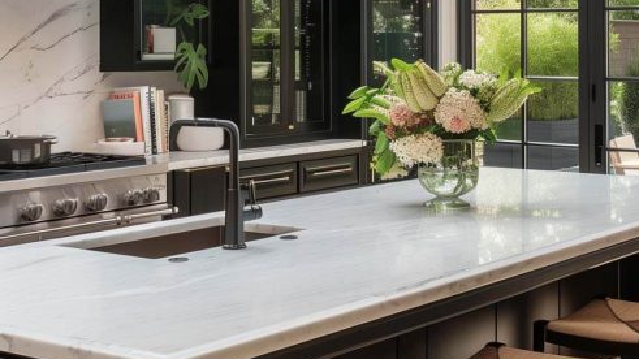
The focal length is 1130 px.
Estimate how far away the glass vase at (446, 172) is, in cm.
346.1
